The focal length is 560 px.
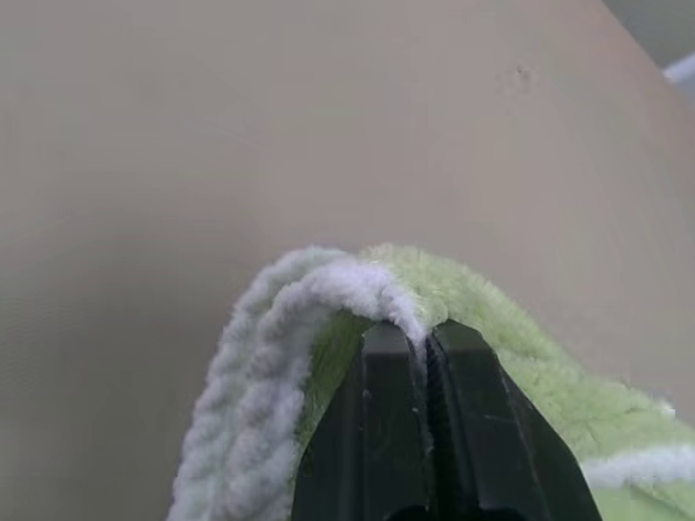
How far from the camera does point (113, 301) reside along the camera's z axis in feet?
0.373

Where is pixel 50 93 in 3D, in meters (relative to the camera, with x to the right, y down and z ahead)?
(-0.066, -0.037, 0.125)

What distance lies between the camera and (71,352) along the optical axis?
10.6cm

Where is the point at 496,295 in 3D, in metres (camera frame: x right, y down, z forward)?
(0.034, 0.008, 0.128)

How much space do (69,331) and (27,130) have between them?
4.5cm

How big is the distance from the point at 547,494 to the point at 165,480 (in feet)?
0.226

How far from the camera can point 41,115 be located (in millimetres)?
121

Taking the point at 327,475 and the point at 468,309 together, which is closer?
the point at 327,475

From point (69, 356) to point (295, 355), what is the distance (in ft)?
0.144

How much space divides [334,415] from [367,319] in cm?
2.5

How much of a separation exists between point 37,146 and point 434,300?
8.9 cm

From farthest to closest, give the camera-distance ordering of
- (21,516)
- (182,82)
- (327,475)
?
1. (182,82)
2. (21,516)
3. (327,475)

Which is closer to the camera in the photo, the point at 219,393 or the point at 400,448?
the point at 400,448

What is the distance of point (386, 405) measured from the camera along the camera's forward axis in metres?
0.069

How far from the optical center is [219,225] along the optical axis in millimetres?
139

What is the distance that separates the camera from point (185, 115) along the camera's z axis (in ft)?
0.481

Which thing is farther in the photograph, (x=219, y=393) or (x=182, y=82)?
(x=182, y=82)

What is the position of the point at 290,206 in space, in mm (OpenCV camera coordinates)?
(-16, -15, 160)

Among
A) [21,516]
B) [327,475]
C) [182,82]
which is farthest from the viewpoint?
[182,82]

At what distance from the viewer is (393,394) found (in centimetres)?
7.1

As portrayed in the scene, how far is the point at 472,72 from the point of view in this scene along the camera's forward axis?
288mm

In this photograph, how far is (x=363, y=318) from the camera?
9.2 cm
